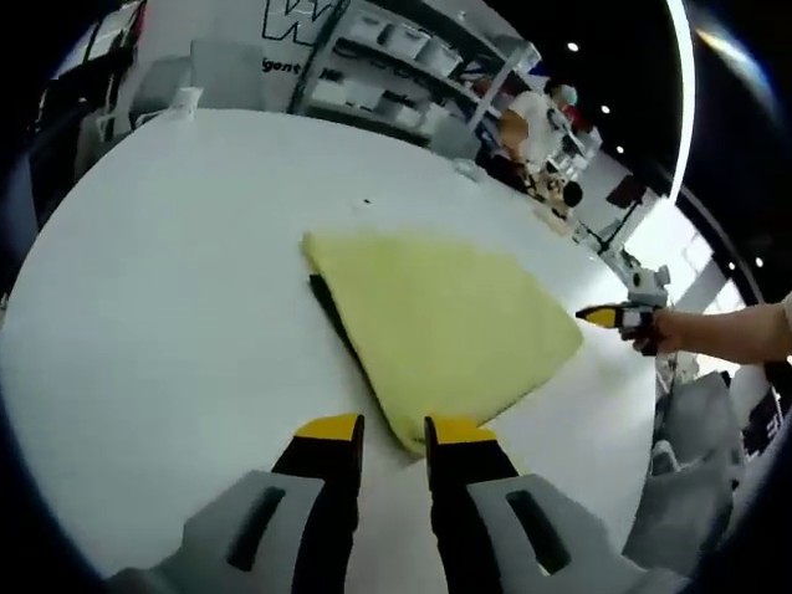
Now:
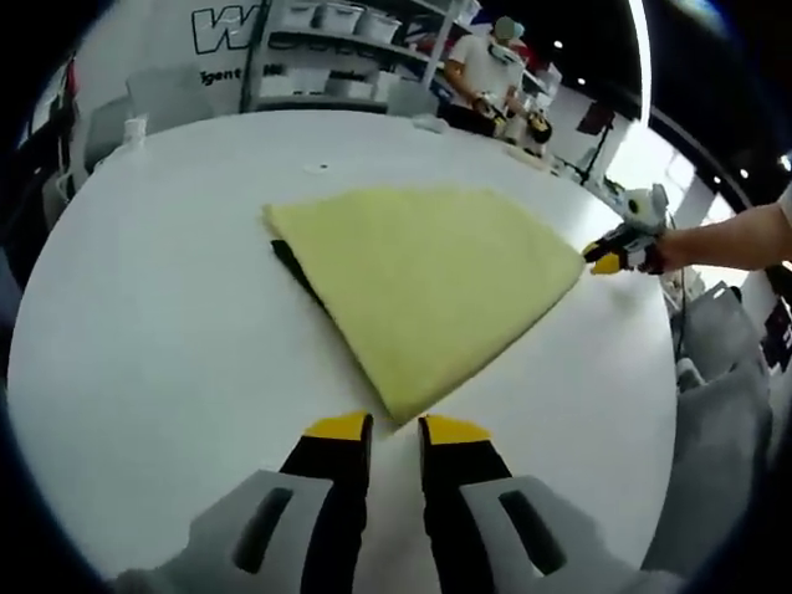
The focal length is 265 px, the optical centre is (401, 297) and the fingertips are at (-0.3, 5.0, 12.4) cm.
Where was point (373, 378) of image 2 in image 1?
[386, 412]
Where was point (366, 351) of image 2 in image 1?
[383, 390]
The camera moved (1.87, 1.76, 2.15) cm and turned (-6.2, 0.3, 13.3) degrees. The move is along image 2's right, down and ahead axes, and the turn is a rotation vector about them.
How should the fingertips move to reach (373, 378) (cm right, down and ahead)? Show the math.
In image 1: (386, 412)
Lens distortion: small
Without the rotation = (386, 412) rotated by (6.2, -0.3, -13.3) degrees = (408, 380)
Disparity in x = 408 − 373 = 35 px
Pixels from centre = 408 − 401 = 7 px
Depth = (focal length × move right − pixels from centre × move ahead) ÷ disparity = (265 × 1.87 − 7 × 2.15) ÷ 35 = (495.55 − 15.05) ÷ 35 = 480.5 ÷ 35 = 13.7 cm
Right of the camera = (x − centre x) × depth ÷ focal length = (373 − 401) × 13.7 ÷ 265 = -1.4 cm
Down from the camera = (y − centre y) × depth ÷ focal length = (378 − 297) × 13.7 ÷ 265 = 4.2 cm
Offset = (right, down, depth) − fingertips = (-1.4, 4.2, 13.7) − (-0.3, 5.0, 12.4) = (-1.1, -0.8, 1.3) cm
If I closed now, would that point be between the fingertips? maybe
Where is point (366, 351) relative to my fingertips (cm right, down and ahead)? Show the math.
In image 1: (383, 390)
Lens distortion: small
Without the rotation = (383, 390) rotated by (6.2, -0.3, -13.3) degrees = (400, 361)
Disparity in x = 400 − 366 = 34 px
Pixels from centre = 400 − 401 = -1 px
Depth = (focal length × move right − pixels from centre × move ahead) ÷ disparity = (265 × 1.87 − (-1) × 2.15) ÷ 34 = (495.55 − (-2.15)) ÷ 34 = 497.7 ÷ 34 = 14.6 cm
Right of the camera = (x − centre x) × depth ÷ focal length = (366 − 401) × 14.6 ÷ 265 = -1.9 cm
Down from the camera = (y − centre y) × depth ÷ focal length = (351 − 297) × 14.6 ÷ 265 = 3.0 cm
Offset = (right, down, depth) − fingertips = (-1.9, 3.0, 14.6) − (-0.3, 5.0, 12.4) = (-1.6, -2.0, 2.2) cm
If I closed now, would that point be between the fingertips? no
